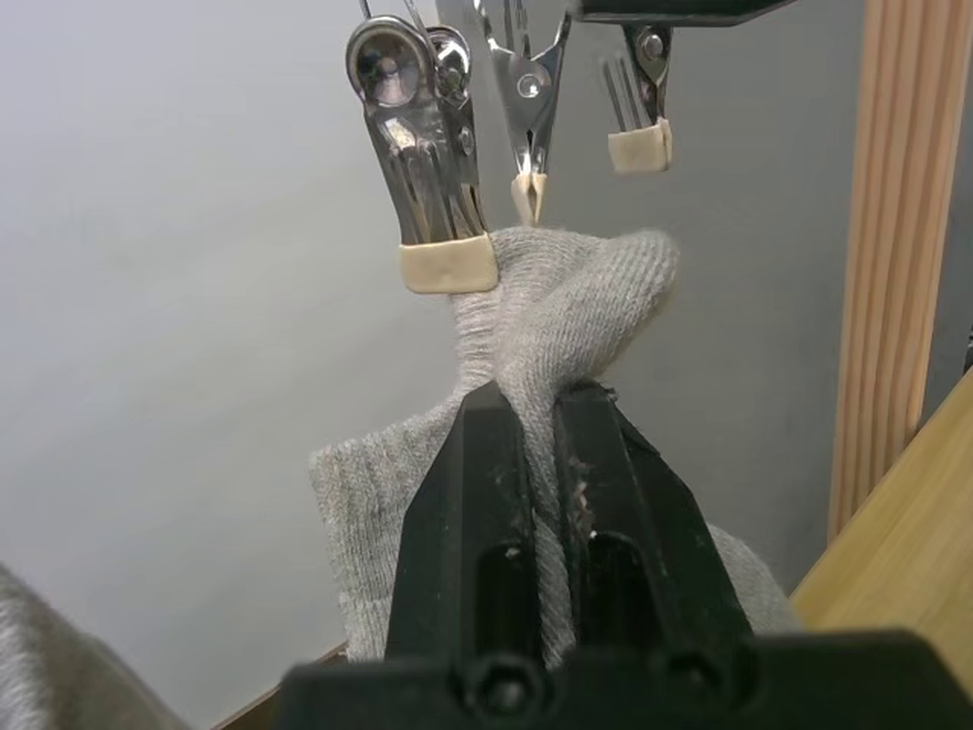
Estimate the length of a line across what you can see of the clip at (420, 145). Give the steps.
Actual size ≈ 1.9 cm
Opposite edges: (376, 151), (475, 138)
Size in pixels = √((475 - 376)² + (151 - 138)²) = 100 px
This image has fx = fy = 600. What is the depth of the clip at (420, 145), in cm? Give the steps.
Depth = focal length · actual size / size in pixels = 600 · 1.9 / 100 = 11.4 cm
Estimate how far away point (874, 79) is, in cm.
29.2
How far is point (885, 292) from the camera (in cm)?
31.8
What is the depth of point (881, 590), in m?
0.247
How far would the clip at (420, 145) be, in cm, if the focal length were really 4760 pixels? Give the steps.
Depth = focal length · actual size / size in pixels = 4760 · 1.9 / 100 = 90.4 cm
